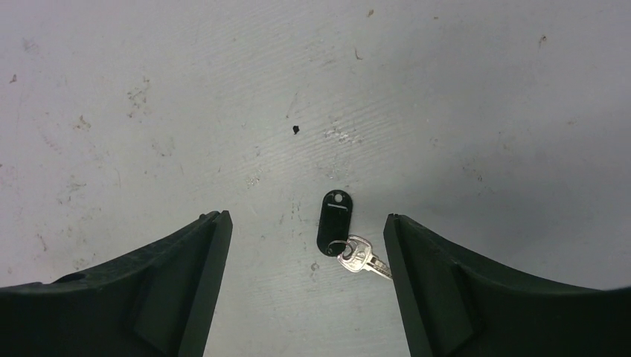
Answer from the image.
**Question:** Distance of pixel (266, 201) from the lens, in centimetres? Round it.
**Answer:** Looks like 25 cm.

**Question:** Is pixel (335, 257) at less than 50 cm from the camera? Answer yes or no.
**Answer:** Yes

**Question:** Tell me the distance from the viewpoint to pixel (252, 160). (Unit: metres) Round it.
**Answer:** 0.25 m, roughly.

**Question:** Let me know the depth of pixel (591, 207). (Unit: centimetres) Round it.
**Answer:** That's 19 cm.

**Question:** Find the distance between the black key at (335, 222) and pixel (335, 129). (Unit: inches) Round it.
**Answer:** Straight line: 3 in.

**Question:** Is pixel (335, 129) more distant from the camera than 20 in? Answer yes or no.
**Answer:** No

